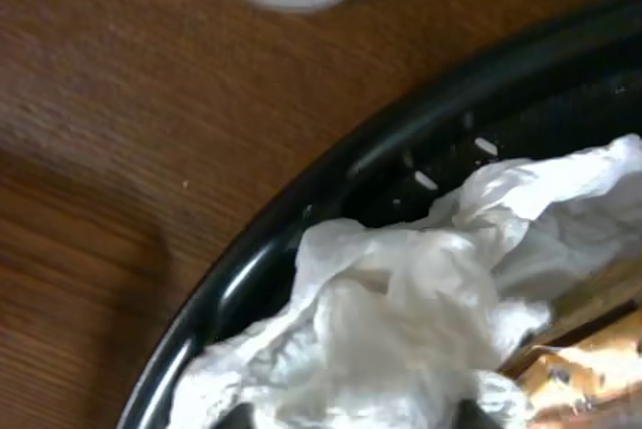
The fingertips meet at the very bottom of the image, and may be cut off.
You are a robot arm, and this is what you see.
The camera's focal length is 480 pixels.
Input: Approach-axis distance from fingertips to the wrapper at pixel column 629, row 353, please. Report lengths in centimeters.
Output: 0.9 centimeters.
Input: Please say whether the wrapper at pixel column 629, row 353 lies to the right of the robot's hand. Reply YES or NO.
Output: YES.
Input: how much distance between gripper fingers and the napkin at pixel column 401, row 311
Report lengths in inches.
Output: 1.1 inches.
